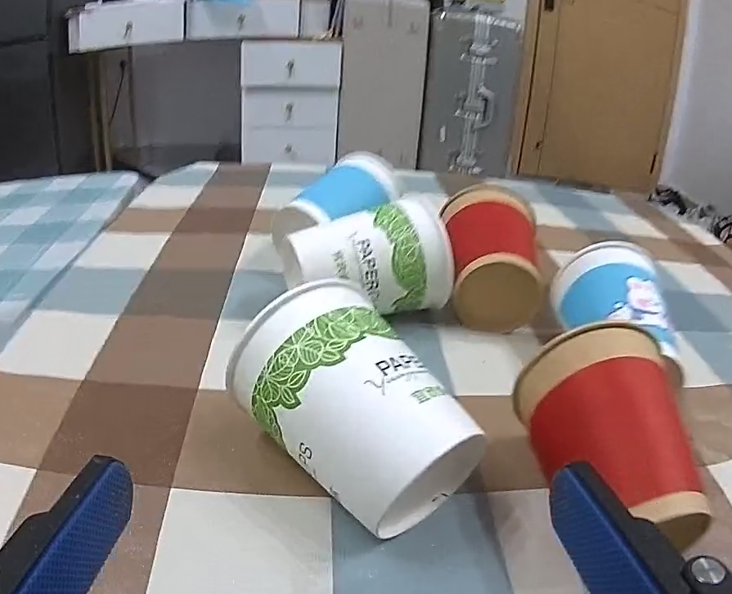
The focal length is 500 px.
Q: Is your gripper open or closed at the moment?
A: The gripper is open.
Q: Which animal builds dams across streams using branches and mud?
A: The beaver
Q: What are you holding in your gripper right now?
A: The gripper isn't holding anything.
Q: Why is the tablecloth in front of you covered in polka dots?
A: It isn't; it has a checked pattern.
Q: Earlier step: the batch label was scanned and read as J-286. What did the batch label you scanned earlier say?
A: J-286
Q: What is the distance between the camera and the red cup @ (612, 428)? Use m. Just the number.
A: 0.19
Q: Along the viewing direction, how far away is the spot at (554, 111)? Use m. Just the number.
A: 3.21
